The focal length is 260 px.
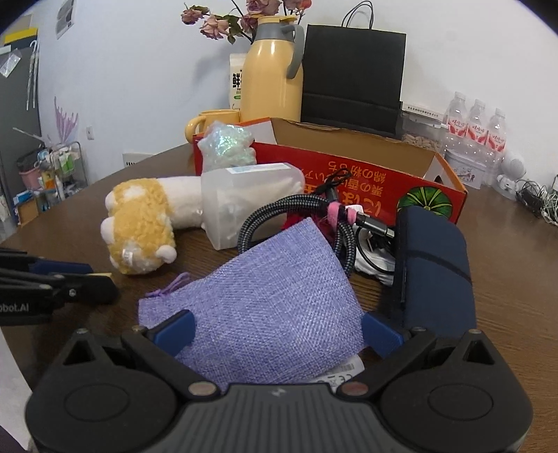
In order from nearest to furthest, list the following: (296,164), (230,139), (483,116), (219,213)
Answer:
(219,213), (230,139), (296,164), (483,116)

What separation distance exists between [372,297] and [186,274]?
0.141 metres

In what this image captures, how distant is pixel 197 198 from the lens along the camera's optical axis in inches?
8.81

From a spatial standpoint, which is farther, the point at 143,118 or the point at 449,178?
the point at 143,118

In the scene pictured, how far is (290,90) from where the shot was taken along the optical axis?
0.467m

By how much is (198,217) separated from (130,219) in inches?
2.90

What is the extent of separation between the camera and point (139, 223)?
0.166 m

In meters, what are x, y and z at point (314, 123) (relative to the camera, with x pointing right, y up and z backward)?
(0.089, 0.325, -0.596)

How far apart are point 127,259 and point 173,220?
0.066 metres

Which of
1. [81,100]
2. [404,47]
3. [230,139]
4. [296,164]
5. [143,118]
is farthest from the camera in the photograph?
[81,100]

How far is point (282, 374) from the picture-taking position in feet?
0.400

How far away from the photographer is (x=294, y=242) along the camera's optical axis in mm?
173

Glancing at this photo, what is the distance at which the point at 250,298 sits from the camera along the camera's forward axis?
0.497 feet

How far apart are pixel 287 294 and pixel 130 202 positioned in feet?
0.475

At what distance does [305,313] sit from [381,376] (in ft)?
0.271

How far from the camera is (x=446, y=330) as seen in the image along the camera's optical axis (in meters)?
0.125

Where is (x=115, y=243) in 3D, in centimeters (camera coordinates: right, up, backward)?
(-11.8, 0.6, -15.9)

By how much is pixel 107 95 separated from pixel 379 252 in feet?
4.866

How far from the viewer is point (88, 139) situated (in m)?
1.183

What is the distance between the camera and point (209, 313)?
0.148 meters

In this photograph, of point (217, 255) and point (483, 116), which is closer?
point (217, 255)

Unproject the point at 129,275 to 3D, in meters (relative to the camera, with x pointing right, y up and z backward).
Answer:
(-0.125, -0.020, -0.189)

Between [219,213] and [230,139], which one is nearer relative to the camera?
[219,213]
